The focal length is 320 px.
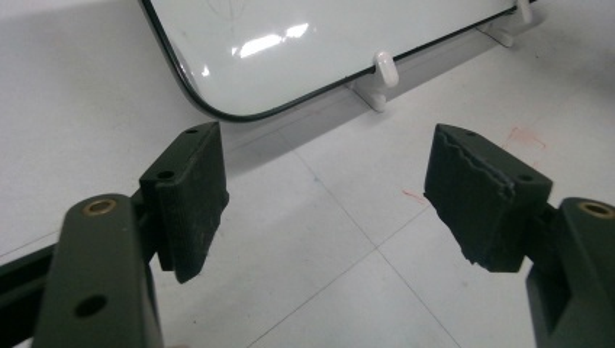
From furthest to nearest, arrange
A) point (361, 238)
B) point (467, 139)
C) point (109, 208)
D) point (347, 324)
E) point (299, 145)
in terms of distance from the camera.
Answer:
1. point (299, 145)
2. point (361, 238)
3. point (347, 324)
4. point (467, 139)
5. point (109, 208)

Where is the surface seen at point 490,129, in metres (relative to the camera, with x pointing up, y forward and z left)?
(0.032, 0.224, -0.131)

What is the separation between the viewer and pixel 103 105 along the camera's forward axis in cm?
18.9

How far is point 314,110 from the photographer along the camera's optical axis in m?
0.21

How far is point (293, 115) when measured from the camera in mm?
206

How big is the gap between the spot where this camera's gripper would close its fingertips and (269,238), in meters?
0.07

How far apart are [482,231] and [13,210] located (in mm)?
195

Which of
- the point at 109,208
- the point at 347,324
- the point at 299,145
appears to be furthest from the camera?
the point at 299,145

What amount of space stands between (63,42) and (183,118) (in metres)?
0.11

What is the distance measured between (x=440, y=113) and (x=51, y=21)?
0.29 metres

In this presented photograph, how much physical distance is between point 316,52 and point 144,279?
0.490 ft

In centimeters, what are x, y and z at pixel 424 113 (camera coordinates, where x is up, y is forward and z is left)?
(4.3, 22.4, -8.3)

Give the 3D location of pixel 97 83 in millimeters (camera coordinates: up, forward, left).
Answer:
(58, 198, 133)

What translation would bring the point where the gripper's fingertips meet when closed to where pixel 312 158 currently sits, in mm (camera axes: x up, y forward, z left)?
(5, 80, 2)

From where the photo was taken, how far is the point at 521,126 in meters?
0.23

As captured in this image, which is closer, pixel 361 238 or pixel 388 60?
pixel 361 238

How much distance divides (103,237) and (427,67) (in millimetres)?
256

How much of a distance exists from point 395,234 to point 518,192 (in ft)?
0.32

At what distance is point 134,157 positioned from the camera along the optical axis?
0.564ft

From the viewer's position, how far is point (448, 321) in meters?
0.15

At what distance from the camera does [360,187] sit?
0.594 feet

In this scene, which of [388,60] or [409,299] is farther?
[388,60]

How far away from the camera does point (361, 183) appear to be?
0.18 meters

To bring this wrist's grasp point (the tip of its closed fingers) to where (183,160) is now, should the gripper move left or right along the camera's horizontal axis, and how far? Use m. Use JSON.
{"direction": "left", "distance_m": 0.038}

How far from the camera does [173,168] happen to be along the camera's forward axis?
0.08 metres

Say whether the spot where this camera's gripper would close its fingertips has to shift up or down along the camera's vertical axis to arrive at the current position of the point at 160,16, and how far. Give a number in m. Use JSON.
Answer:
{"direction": "up", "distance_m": 0.064}
